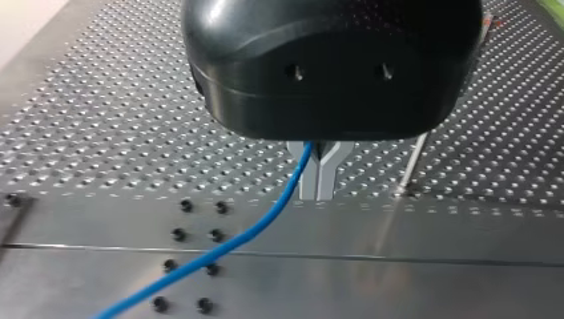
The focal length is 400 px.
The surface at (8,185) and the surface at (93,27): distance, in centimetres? 30.9 cm
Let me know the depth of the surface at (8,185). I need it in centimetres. 35.2 cm
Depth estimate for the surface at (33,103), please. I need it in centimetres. 43.8 cm
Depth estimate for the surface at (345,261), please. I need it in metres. 0.319 m
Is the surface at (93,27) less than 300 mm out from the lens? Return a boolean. false
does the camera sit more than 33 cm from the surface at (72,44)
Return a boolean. true
